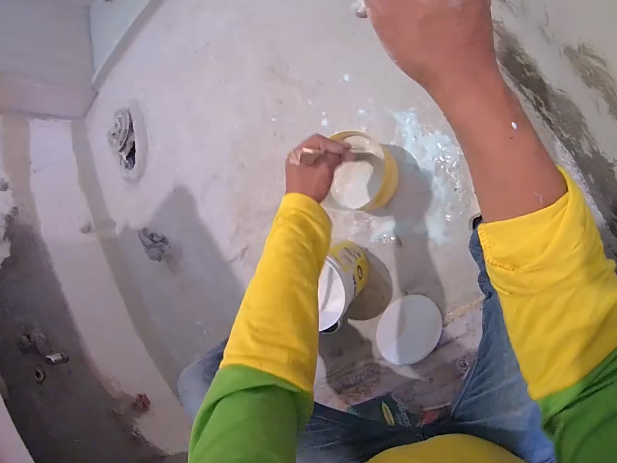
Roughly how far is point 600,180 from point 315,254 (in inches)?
14.03

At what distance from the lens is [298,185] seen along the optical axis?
442mm

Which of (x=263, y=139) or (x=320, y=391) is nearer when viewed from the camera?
(x=320, y=391)

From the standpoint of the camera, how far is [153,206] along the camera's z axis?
1.153m

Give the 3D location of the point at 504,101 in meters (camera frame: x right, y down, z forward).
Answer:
(0.103, -0.071, 0.147)

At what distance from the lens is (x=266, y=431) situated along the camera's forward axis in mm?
267

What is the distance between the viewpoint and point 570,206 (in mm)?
148

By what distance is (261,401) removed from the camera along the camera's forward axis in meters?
0.298

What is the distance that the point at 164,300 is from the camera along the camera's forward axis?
3.805 ft

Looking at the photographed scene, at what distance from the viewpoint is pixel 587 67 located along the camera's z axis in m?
0.156

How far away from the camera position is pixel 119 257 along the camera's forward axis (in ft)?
4.016

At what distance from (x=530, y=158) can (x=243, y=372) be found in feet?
1.038

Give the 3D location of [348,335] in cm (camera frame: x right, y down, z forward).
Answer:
(10.1, 27.7, 85.6)

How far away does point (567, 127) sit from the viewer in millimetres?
252

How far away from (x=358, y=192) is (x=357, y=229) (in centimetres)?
14.6

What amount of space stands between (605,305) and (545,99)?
233mm

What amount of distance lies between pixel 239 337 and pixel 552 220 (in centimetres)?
32.3

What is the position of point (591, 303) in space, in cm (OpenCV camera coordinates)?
(17.4, 4.8, 15.0)

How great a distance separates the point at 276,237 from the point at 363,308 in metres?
0.498
